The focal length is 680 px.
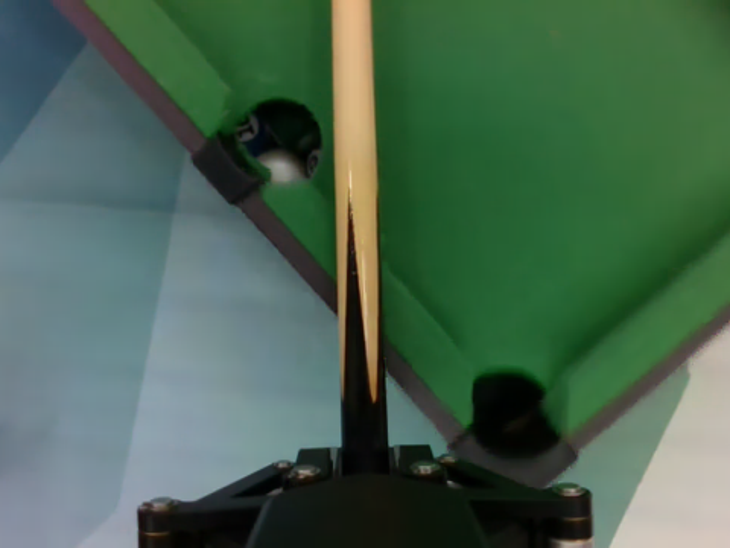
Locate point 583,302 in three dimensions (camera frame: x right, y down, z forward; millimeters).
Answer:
(92, 12, 290)

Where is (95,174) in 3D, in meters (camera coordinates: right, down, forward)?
(-0.130, -0.048, 0.334)

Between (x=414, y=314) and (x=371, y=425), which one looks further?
(x=414, y=314)

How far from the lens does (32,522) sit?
1.155ft

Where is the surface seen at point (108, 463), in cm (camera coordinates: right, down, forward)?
(-13.0, 9.6, 35.0)

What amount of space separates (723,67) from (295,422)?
0.25 m

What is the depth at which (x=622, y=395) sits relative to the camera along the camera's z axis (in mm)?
277

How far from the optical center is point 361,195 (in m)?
0.18

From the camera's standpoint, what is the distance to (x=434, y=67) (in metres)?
0.28

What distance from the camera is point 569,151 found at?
28.4 cm

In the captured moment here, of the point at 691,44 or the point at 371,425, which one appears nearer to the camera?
the point at 371,425

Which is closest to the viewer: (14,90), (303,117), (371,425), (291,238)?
(371,425)

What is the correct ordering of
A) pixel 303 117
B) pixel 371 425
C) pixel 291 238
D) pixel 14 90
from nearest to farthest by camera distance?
pixel 371 425 → pixel 291 238 → pixel 303 117 → pixel 14 90

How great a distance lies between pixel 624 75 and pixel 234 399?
0.23 metres

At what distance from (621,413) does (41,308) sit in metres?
0.27

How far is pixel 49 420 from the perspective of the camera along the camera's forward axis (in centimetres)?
34.6

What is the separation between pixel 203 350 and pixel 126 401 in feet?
0.15

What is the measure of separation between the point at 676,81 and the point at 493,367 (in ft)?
0.46

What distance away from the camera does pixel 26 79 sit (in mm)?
329

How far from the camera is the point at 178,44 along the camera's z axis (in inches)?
10.17

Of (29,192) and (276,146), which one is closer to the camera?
(276,146)

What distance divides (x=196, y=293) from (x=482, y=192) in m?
0.15

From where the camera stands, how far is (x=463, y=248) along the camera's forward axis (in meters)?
0.29
